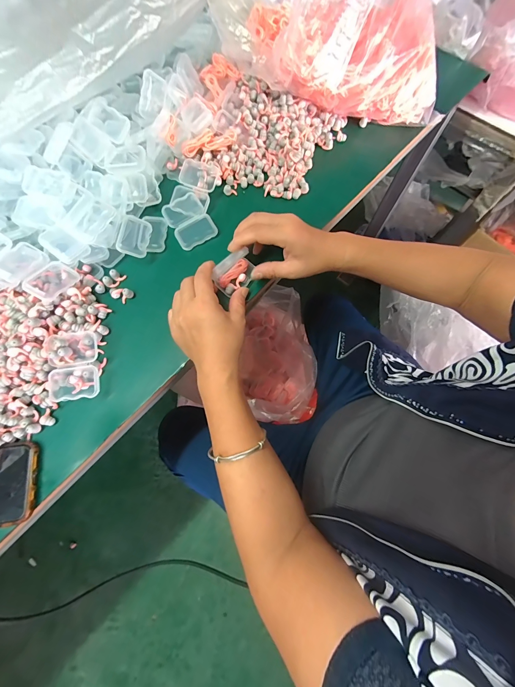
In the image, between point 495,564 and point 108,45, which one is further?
point 108,45

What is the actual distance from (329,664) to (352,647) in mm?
17

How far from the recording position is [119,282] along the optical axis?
0.369 metres

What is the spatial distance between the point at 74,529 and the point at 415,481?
109.0cm

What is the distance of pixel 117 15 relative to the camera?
33.1 cm

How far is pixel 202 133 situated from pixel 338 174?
226mm

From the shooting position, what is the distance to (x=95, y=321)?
0.345 m

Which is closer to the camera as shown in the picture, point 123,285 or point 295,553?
point 295,553

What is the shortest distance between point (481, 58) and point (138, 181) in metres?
0.638

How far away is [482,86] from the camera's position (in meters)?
0.515

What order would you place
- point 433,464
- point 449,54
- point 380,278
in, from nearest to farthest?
1. point 433,464
2. point 380,278
3. point 449,54

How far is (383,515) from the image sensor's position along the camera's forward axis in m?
0.224

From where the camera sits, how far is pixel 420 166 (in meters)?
0.723

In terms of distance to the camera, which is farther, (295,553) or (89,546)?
(89,546)

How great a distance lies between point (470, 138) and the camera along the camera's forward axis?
1.939ft

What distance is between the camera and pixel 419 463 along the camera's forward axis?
0.777ft

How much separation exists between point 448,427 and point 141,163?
0.474m

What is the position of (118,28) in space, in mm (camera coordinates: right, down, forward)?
(-168, -381, 334)

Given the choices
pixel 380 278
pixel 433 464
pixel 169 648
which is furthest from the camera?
pixel 169 648

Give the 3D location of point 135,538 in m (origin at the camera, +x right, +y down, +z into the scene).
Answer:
(-0.387, 0.615, 0.872)

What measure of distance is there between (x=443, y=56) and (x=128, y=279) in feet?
2.222

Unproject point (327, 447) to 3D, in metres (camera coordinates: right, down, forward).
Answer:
(0.097, 0.144, 0.381)

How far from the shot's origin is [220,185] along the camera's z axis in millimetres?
417
